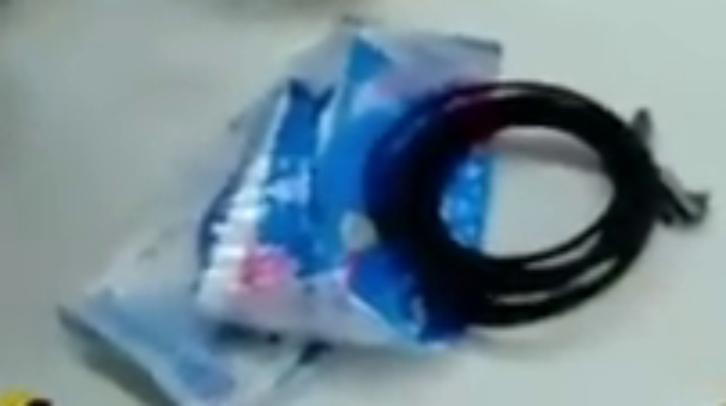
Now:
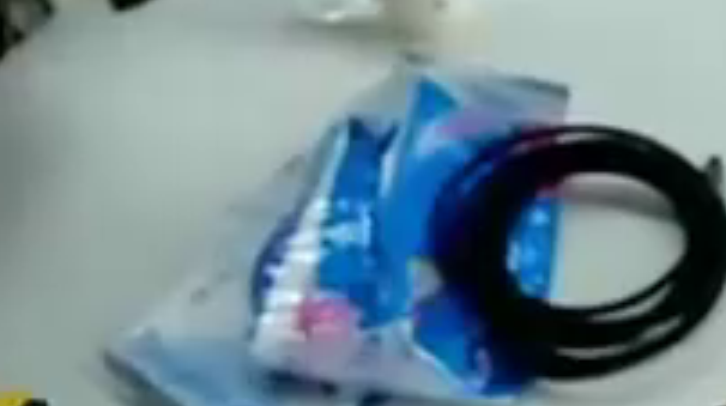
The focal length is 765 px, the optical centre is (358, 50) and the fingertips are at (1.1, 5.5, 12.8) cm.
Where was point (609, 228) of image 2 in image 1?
[539, 179]
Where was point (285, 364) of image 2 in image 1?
[231, 316]
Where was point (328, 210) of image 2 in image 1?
[270, 168]
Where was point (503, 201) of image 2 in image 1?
[438, 156]
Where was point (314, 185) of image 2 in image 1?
[257, 144]
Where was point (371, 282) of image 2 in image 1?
[309, 235]
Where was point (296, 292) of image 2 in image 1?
[240, 247]
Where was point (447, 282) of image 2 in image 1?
[383, 235]
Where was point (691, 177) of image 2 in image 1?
[620, 131]
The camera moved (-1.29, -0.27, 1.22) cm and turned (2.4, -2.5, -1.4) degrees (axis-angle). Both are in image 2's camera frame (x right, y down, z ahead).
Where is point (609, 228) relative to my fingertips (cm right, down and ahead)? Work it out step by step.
Match in image 1: (539, 179)
Lens distortion: too large to triangulate
Depth by eye ≈ 29.2 cm
Right of the camera ≈ 10.1 cm
Down from the camera ≈ 7.2 cm
From the fingertips = (right, down, depth) − fingertips = (10.1, 7.2, 29.2) − (1.1, 5.5, 12.8) = (9.0, 1.7, 16.4) cm
If I closed now, would that point be between the fingertips? no
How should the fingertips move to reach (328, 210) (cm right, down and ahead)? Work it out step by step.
Match in image 1: (270, 168)
Lens distortion: small
With the camera's turn undone = (270, 168) rotated by (-2.4, 2.5, 1.4) degrees = (300, 199)
Parallax in x = 300 − 328 = -28 px
Pixels from centre = 300 − 358 = -58 px
Depth = (focal length × move right − pixels from centre × move ahead) ÷ parallax = (765 × (-1.29) − (-58) × 1.22) ÷ (-28) = (-986.85 − (-70.76)) ÷ (-28) = -916.09 ÷ (-28) = 32.7 cm
Right of the camera = (x − centre x) × depth ÷ focal length = (328 − 358) × 32.7 ÷ 765 = -1.3 cm
Down from the camera = (y − centre y) × depth ÷ focal length = (210 − 50) × 32.7 ÷ 765 = 6.8 cm
From the fingertips = (right, down, depth) − fingertips = (-1.3, 6.8, 32.7) − (1.1, 5.5, 12.8) = (-2.4, 1.3, 19.9) cm
If I closed now, would that point be between the fingertips? no
